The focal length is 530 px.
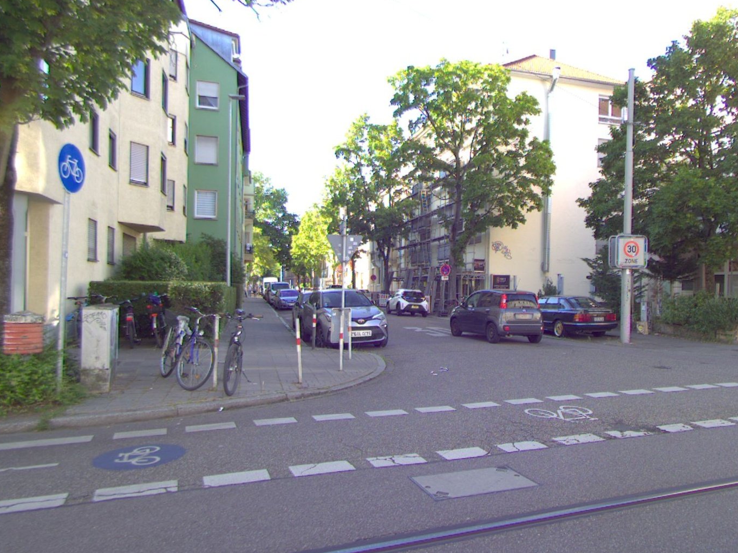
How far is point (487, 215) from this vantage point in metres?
28.3

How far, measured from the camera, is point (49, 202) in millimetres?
11536

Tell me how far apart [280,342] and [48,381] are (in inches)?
283

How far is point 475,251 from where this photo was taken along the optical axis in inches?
1342

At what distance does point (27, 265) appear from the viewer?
37.1 feet

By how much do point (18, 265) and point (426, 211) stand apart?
34.2m

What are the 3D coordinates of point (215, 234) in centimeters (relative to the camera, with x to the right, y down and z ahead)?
(-857, -228, 3080)

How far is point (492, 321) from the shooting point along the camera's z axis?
1472 centimetres

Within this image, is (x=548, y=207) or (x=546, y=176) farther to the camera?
(x=548, y=207)

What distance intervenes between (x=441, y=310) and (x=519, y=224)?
25.5ft

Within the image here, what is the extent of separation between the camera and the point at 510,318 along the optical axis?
14.3m

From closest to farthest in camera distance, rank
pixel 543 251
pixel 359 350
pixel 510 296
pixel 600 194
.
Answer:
pixel 359 350 < pixel 510 296 < pixel 600 194 < pixel 543 251

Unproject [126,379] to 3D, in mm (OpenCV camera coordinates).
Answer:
(-3456, 1427, 7898)

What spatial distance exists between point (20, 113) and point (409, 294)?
24800 mm

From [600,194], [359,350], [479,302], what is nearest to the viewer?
[359,350]

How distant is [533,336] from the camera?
15158 millimetres

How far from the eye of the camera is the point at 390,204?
4080cm

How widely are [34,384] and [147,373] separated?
6.60ft

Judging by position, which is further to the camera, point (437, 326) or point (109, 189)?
point (437, 326)

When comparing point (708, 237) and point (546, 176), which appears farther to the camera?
point (546, 176)

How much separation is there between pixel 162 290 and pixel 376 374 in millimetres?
6349

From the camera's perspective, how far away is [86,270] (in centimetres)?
1422

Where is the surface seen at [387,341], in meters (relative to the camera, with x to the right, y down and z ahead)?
(0.52, 1.71, 14.60)
